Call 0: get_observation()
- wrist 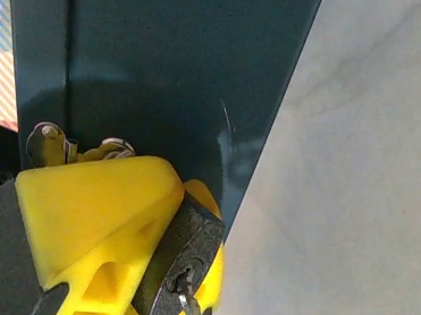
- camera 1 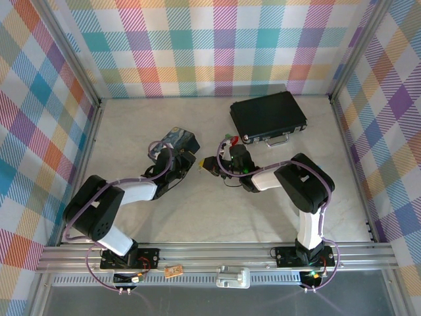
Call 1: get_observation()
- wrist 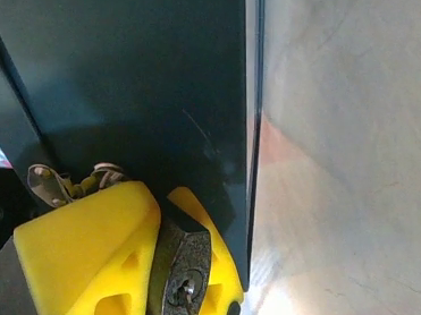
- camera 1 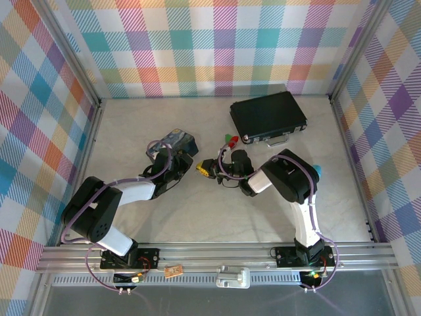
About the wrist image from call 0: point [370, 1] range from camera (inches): 7
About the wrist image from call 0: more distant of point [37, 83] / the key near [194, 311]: point [37, 83]
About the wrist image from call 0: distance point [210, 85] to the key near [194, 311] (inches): 2
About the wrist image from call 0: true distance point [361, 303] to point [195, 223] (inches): 4
